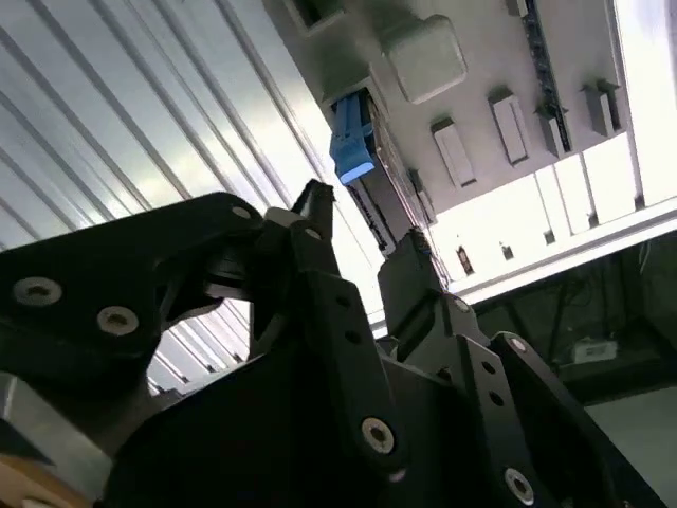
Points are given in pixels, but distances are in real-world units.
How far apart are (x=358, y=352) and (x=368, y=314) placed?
1.222 ft

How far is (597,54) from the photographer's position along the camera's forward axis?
0.301 m

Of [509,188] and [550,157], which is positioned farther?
[509,188]

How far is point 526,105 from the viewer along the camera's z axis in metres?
0.321

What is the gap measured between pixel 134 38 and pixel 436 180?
10.20 inches

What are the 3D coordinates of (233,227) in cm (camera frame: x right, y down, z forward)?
(-2.4, -0.6, 9.9)

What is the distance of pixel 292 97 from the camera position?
0.332 metres

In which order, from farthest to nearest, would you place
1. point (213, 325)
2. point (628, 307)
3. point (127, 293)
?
point (628, 307)
point (213, 325)
point (127, 293)

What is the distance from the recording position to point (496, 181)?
355 mm

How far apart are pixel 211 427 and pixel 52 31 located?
0.368 meters

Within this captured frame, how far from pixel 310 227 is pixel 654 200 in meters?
0.386

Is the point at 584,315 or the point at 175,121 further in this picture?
the point at 584,315

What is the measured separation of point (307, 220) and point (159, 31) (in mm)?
274

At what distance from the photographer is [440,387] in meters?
0.088

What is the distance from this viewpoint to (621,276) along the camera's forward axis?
4.502 ft

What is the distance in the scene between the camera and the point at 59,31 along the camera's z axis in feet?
1.017

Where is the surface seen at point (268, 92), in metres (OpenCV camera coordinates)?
(-0.054, -0.126, 0.331)

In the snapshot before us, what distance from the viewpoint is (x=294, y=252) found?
0.101 meters

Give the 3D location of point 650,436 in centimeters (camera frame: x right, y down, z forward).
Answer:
(116.5, 68.5, 154.1)

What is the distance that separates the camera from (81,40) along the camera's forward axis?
1.026ft

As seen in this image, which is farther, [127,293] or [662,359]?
[662,359]

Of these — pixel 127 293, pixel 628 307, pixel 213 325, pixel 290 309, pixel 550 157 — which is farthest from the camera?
pixel 628 307

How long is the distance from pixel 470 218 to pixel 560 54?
14.6cm
